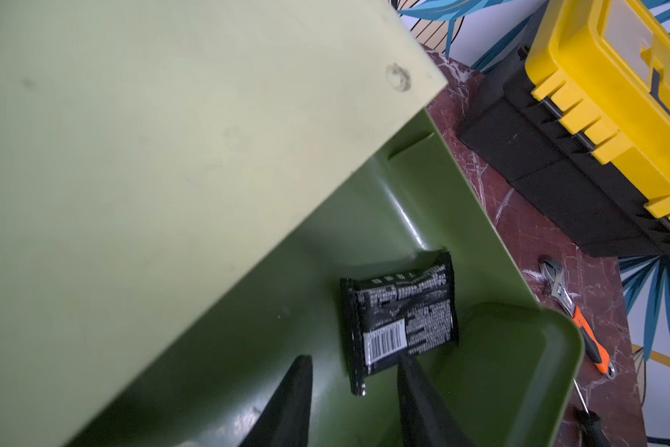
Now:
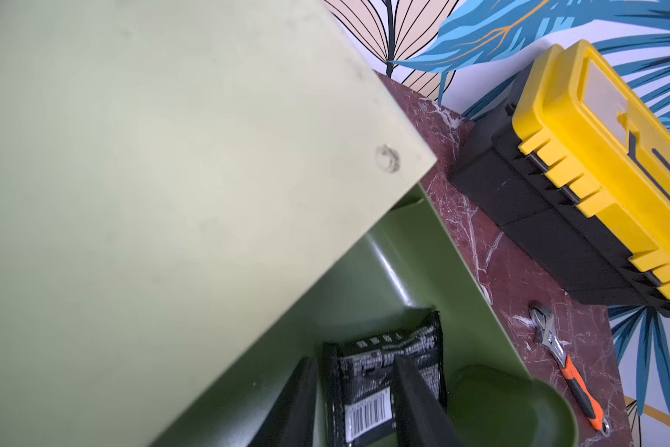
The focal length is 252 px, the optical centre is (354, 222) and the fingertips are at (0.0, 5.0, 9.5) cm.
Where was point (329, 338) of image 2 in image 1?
[345, 276]
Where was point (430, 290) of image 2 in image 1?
[442, 232]
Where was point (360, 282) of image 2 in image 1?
[374, 226]
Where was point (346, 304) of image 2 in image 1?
[361, 245]
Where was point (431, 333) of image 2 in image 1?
[443, 272]
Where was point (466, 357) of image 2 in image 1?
[477, 296]
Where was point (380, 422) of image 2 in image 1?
[396, 349]
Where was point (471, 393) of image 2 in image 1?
[482, 327]
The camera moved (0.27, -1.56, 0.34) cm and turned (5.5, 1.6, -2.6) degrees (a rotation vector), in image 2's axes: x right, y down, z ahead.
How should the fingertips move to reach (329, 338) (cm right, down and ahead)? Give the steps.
In image 1: (345, 276)
Lens distortion: small, but non-square pixels can throw off triangulation
Depth by eye ≈ 13.0 cm
Right of the camera ≈ -1.3 cm
Down from the camera ≈ 5.6 cm
Offset = (right, down, depth) - fingertips = (-1.3, 5.6, 13.0) - (0.0, 5.0, 9.5) = (-1.3, 0.6, 3.5) cm
Between the fingers? no
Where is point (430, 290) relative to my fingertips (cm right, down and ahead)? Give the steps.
In image 1: (442, 232)
Lens distortion: small, but non-square pixels can throw off triangulation
Depth by eye ≈ 15.0 cm
Right of the camera ≈ 4.5 cm
Down from the camera ≈ 3.8 cm
Offset = (right, down, depth) - fingertips = (4.5, 3.8, 15.0) - (0.0, 5.0, 9.5) = (4.5, -1.2, 5.5) cm
Between the fingers? no
